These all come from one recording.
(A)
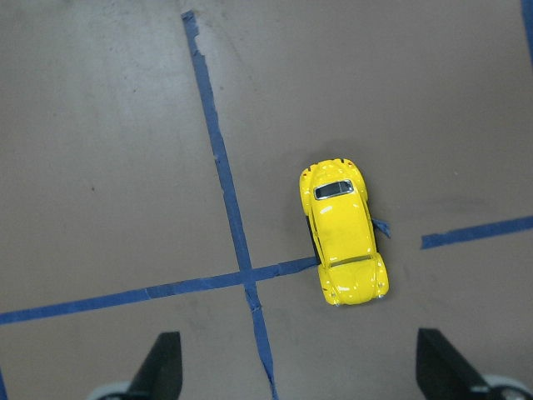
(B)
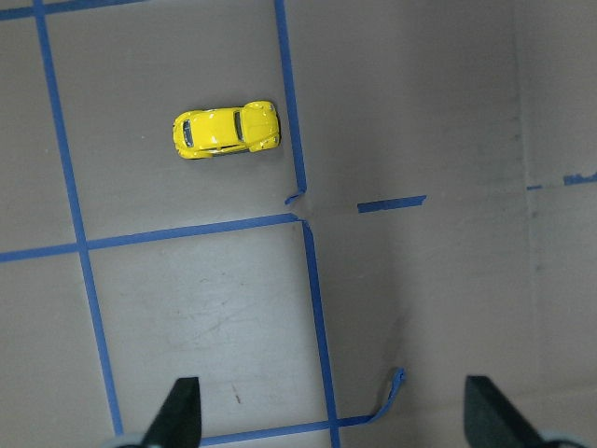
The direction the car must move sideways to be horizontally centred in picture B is right.
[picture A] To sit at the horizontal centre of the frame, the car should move left.
